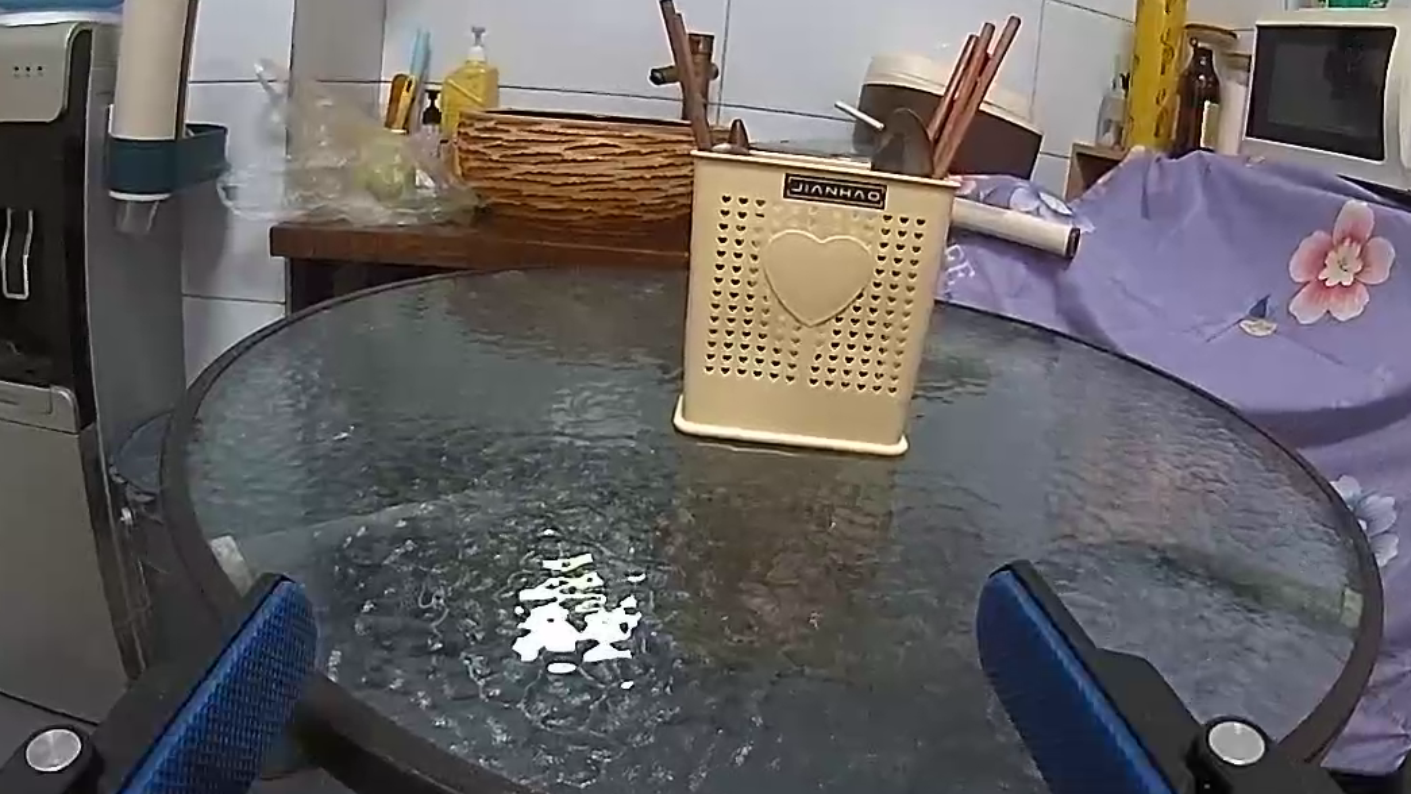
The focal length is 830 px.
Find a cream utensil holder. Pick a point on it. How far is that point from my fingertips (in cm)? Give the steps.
Where the fingertips would meet: pixel (647, 551), depth ~ 13.1 cm
Cream utensil holder: pixel (813, 312), depth ~ 43.4 cm
Forward = object depth - fingertip depth = 43.4 - 13.1 = 30.3 cm
Right of the fingertips ~ 8.7 cm
Down from the fingertips ~ -4.7 cm
Straight-line distance = sqrt(forward**2 + right**2 + down**2) = sqrt(30.3**2 + 8.7**2 + (-4.7)**2) = 31.9 cm
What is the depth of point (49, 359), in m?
0.79
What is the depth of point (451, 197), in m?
1.04
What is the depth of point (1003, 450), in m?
0.48
